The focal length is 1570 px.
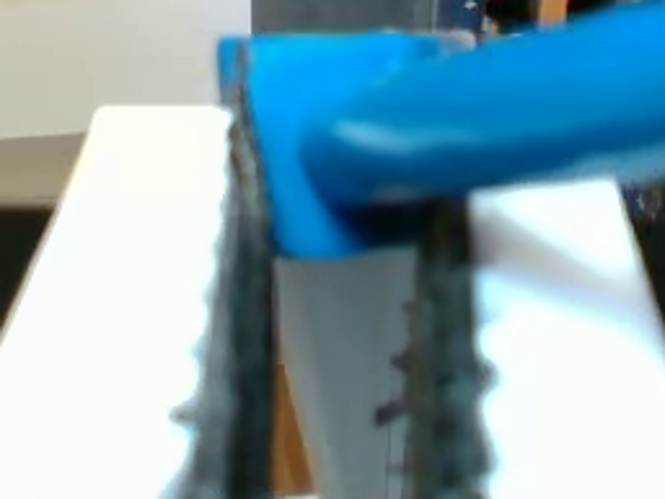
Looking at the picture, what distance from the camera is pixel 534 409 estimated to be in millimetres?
76

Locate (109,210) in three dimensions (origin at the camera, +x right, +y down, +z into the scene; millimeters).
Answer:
(-13, -2, 95)

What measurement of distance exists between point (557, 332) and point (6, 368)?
0.093ft

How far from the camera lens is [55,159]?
3433mm

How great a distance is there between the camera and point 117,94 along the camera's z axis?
3372 millimetres

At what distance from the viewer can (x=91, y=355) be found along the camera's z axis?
0.267 feet

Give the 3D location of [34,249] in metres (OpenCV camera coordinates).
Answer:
(-0.017, 0.000, 0.092)

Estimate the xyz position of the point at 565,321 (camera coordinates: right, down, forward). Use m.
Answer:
(0.012, 0.004, 0.083)

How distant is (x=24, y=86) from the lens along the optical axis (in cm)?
331.8

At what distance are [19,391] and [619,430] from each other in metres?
0.03

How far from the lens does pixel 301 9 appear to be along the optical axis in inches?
16.16

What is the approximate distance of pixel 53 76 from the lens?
3318mm

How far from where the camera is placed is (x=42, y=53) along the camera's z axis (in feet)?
10.79

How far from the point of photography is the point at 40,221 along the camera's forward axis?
0.311 ft
